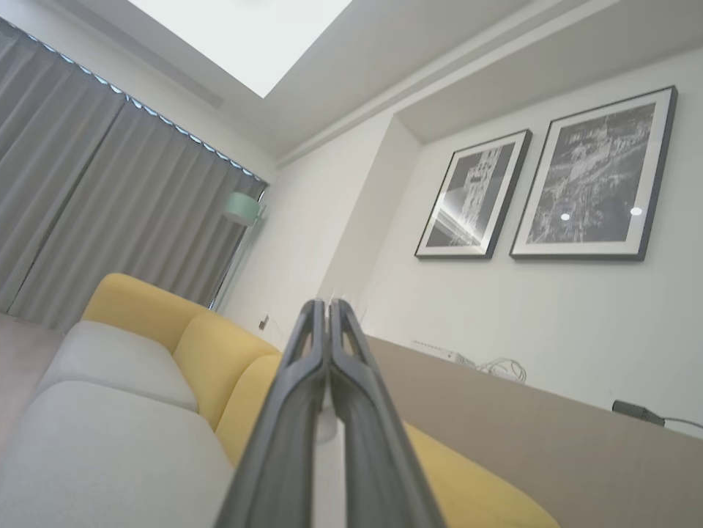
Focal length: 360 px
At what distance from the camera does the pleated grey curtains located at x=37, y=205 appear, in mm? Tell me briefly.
The distance between the lens and the pleated grey curtains located at x=37, y=205 is 2387 mm.
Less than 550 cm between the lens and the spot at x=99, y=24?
yes
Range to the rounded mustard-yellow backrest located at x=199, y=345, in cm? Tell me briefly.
Along the camera's viewing axis, the rounded mustard-yellow backrest located at x=199, y=345 is 184.6 cm out.
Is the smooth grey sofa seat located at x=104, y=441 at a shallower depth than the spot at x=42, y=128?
yes
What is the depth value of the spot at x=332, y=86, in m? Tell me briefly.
The camera is separated from the spot at x=332, y=86 by 2.521 m.
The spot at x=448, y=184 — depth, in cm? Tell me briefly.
The spot at x=448, y=184 lies at roughly 189.7 cm from the camera.
